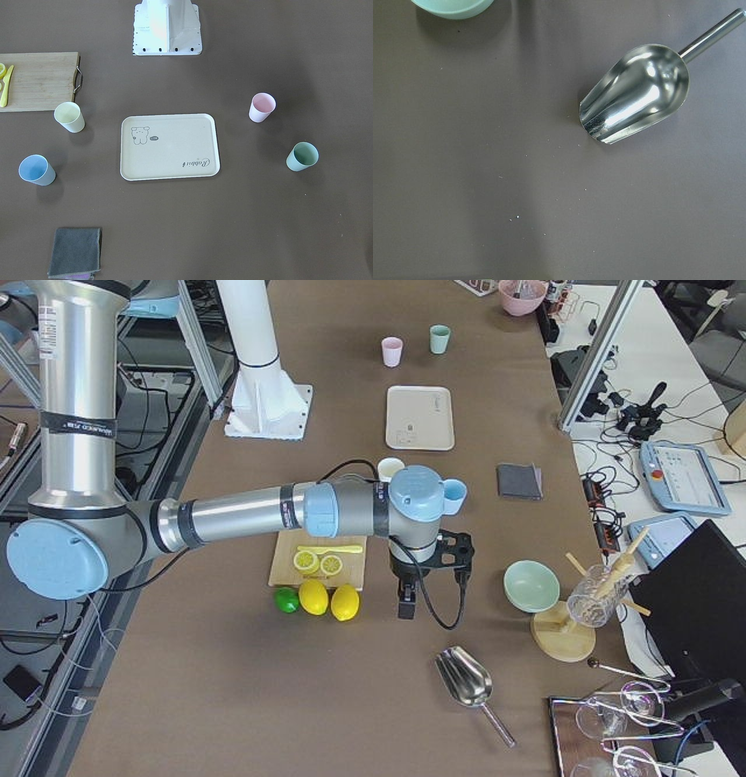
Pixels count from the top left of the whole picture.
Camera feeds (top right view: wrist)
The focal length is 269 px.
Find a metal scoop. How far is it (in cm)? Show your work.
Pixel: (635, 96)
Edges: (641, 46), (687, 92)
Apparent size = √((687 − 641)² + (92 − 46)²) = 65 px
Physical size ≈ 8.7 cm
Depth = focal length × physical size / apparent size = 269 × 8.7 / 65 = 36.0 cm
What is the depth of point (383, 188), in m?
0.379
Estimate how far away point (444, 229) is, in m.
0.378
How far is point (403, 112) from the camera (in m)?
0.382
